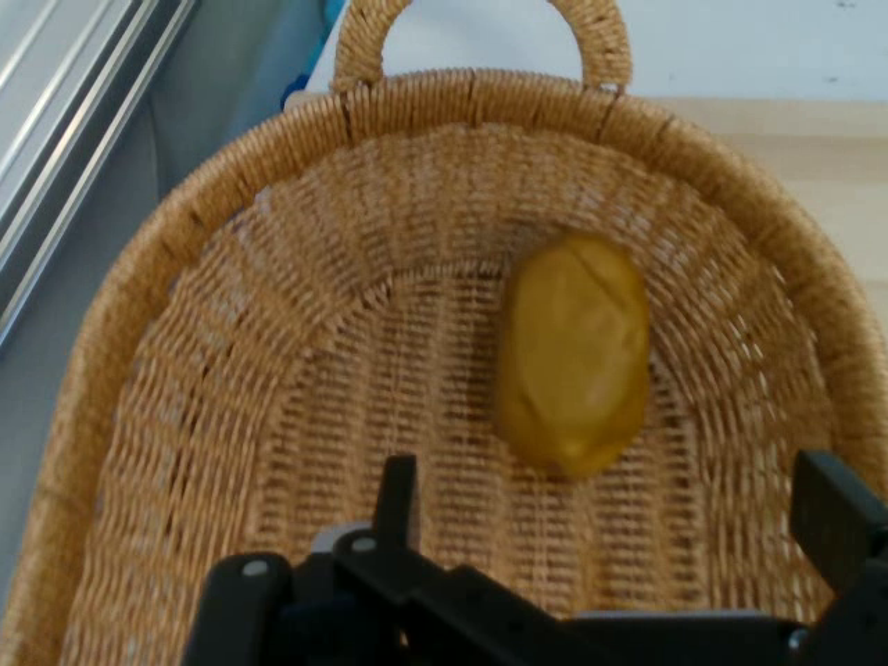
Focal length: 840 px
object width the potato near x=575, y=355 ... 0.051 meters
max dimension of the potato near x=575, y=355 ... 0.089 meters
